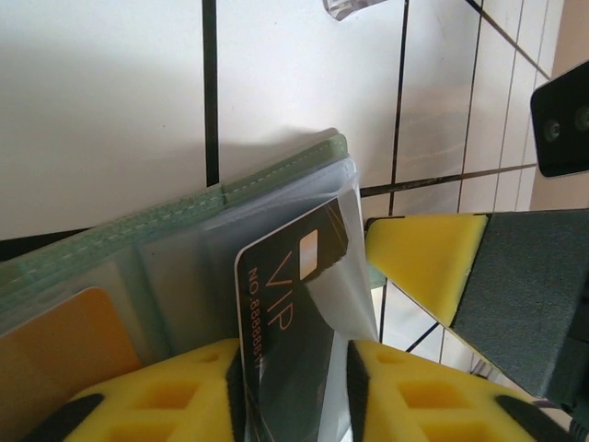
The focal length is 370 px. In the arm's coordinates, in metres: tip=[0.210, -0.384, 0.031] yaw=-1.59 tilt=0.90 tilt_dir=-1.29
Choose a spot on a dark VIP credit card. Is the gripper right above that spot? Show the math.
Dark VIP credit card: pixel (285, 304)
Where the gripper would land: (282, 348)
Offset right in the picture ≈ 0.001 m
Offset up in the picture ≈ 0.013 m
Picture right, in the arm's axes = (cos(yaw), sin(yaw)) = (cos(-1.59), sin(-1.59)) = (-0.019, -1.000)
Picture up, in the arm's axes = (-sin(yaw), cos(yaw)) = (1.000, -0.019)
Move = offset right × picture right + offset up × picture up = 0.001 × (-0.019, -1.000) + 0.013 × (1.000, -0.019) = (0.013, -0.001) m
Goal = tip + move = (0.210, -0.384) + (0.013, -0.001) = (0.223, -0.385) m
Length of the move = √(0.013² + (-0.001)²) = 0.013 m
Lined up (within 0.02 m)? 0.013 < 0.02, so yes
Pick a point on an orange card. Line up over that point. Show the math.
Orange card: pixel (63, 341)
Where the gripper would land: (282, 348)
Offset right in the picture ≈ -0.046 m
Offset up in the picture ≈ 0.017 m
Picture right, in the arm's axes = (cos(yaw), sin(yaw)) = (cos(-1.59), sin(-1.59)) = (-0.019, -1.000)
Picture up, in the arm's axes = (-sin(yaw), cos(yaw)) = (1.000, -0.019)
Move = offset right × picture right + offset up × picture up = -0.046 × (-0.019, -1.000) + 0.017 × (1.000, -0.019) = (0.018, 0.046) m
Goal = tip + move = (0.210, -0.384) + (0.018, 0.046) = (0.228, -0.338) m
Length of the move = √(0.018² + 0.046²) = 0.049 m
Already lined up (within 0.02 m)? 0.049 ≥ 0.02, so no
